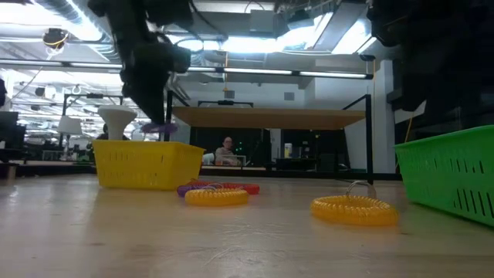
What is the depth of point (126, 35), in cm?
38.3
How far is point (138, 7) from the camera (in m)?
0.400
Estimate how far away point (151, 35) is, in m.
0.403
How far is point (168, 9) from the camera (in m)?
0.399
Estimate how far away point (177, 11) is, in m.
0.405
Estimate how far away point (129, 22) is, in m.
0.384
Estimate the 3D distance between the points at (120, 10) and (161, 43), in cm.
11.1
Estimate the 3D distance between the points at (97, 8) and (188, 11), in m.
0.140
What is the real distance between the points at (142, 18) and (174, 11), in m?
0.052
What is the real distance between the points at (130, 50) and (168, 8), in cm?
9.1
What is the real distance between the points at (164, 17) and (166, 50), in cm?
10.3
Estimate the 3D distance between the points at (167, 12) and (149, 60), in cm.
12.2
